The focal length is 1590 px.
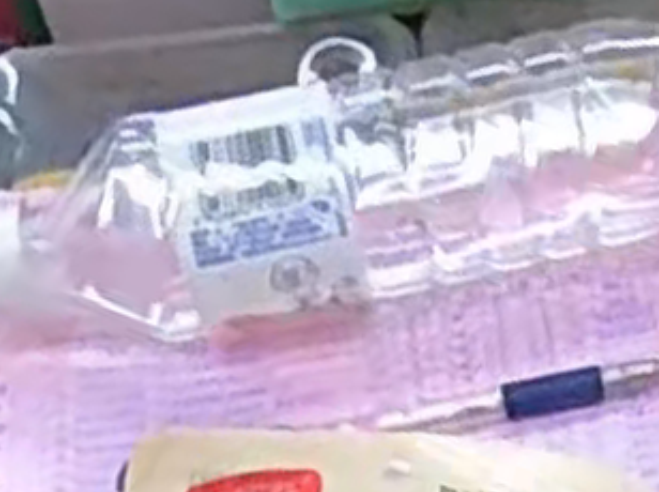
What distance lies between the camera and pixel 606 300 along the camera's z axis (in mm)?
469

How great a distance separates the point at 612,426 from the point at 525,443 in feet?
0.08

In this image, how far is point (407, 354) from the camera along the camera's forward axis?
18.54 inches

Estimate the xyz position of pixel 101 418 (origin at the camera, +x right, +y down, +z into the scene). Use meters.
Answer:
(-0.067, 0.051, 0.478)

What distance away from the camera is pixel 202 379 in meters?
0.48

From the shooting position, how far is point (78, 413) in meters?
0.48

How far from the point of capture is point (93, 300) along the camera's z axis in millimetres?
469

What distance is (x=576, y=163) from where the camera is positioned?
46.5 centimetres

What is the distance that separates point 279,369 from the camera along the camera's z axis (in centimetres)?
47.8

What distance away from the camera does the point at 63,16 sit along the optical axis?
0.60m

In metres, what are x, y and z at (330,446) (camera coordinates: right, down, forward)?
(0.000, 0.054, 0.434)

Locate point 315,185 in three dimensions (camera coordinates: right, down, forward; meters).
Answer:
(-0.004, -0.017, 0.439)

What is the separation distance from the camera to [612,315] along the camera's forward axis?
0.47 meters
